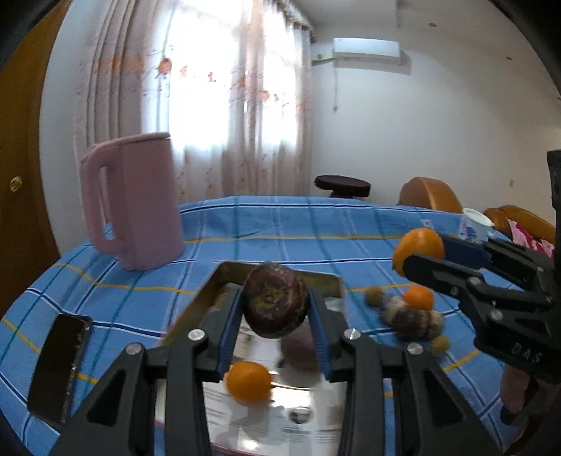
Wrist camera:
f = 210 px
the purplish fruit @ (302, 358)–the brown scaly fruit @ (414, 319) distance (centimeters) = 13.4
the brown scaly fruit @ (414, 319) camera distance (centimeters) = 18.5
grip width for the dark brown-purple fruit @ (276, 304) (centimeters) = 3.4
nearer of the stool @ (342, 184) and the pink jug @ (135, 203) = pink jug
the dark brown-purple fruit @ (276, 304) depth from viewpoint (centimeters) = 10.4
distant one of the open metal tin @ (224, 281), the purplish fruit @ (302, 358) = open metal tin
